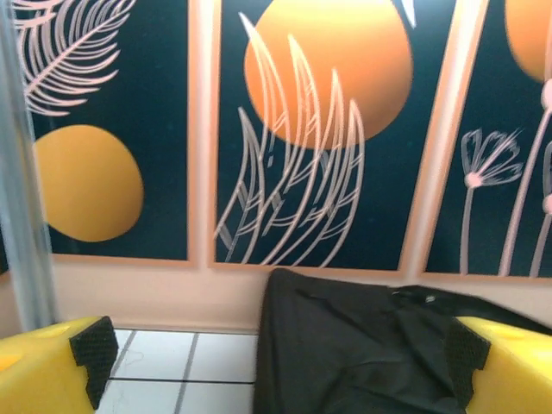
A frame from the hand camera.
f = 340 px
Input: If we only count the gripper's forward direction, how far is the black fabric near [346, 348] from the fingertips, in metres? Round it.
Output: approx. 0.20 metres
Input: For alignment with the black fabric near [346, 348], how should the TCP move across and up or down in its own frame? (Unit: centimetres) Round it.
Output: right: 8 centimetres, down: 24 centimetres
